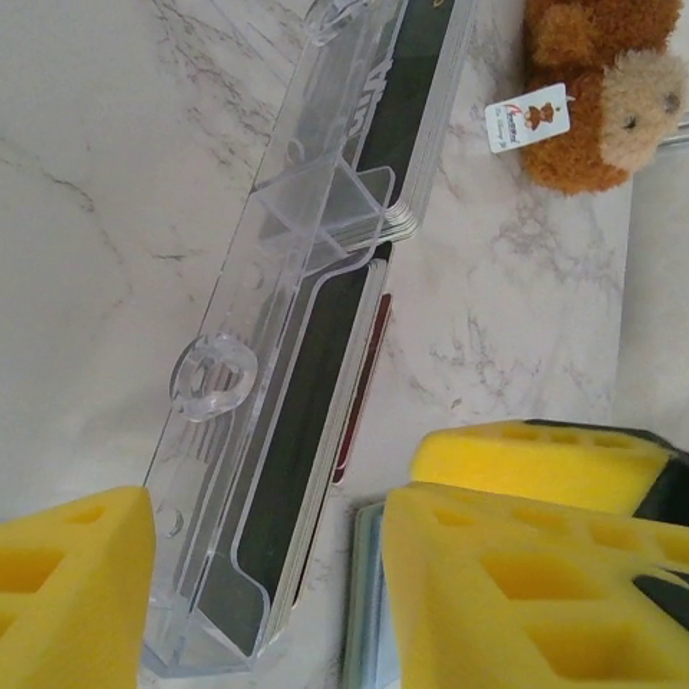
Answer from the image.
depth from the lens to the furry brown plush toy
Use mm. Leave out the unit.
376
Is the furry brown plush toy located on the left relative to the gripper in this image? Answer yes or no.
No.
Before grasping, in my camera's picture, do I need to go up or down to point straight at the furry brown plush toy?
up
